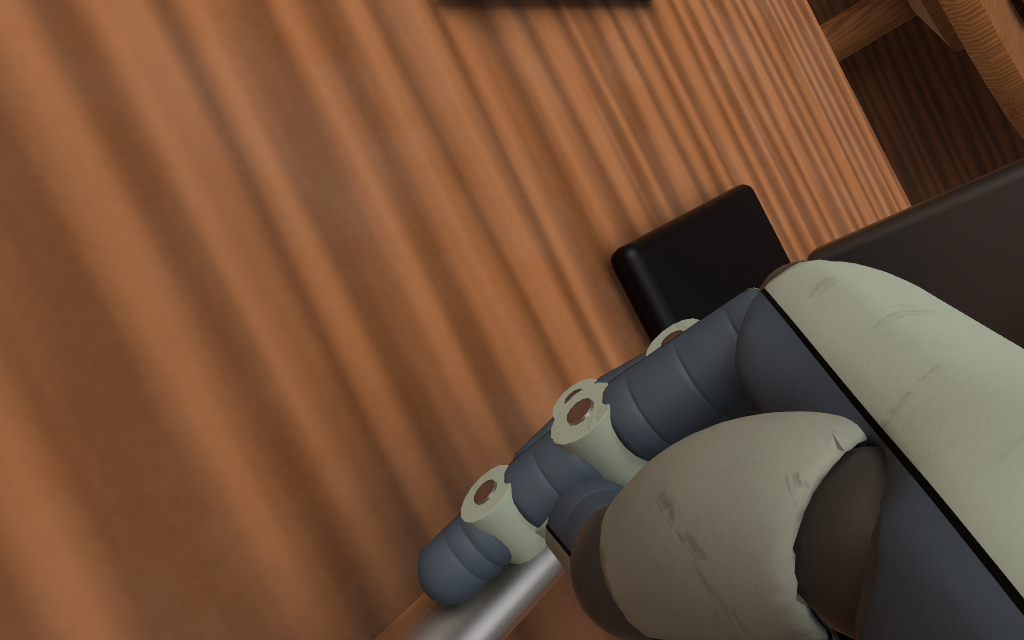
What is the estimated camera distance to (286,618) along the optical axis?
0.472 ft

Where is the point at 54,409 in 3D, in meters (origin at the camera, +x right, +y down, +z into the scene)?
(-0.072, 0.014, 0.129)

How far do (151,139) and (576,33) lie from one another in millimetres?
188

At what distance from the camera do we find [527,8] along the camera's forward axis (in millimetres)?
285

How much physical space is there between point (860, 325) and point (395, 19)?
17.5 cm

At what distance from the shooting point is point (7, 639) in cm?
11.4

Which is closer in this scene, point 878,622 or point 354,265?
point 878,622

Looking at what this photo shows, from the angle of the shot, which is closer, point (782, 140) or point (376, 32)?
point (376, 32)

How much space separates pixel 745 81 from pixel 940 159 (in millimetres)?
2285

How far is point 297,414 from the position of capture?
0.526 ft

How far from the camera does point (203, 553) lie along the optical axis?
0.451 ft

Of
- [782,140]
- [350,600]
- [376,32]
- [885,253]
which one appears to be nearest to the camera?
[350,600]

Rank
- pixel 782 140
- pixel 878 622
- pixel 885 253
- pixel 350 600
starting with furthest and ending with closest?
pixel 782 140, pixel 885 253, pixel 350 600, pixel 878 622

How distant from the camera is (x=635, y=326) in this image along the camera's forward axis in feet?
0.86

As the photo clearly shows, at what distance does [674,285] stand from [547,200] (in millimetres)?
50

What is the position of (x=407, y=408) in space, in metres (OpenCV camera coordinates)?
(-0.023, 0.020, 0.181)

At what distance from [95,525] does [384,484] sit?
5.7 centimetres

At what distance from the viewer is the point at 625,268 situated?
10.11 inches

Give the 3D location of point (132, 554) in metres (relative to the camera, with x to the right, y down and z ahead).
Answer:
(-0.060, 0.037, 0.129)

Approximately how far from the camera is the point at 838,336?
94mm

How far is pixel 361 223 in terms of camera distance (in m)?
0.19

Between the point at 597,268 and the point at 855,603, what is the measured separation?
18.9 cm

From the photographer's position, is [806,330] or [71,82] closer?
[806,330]
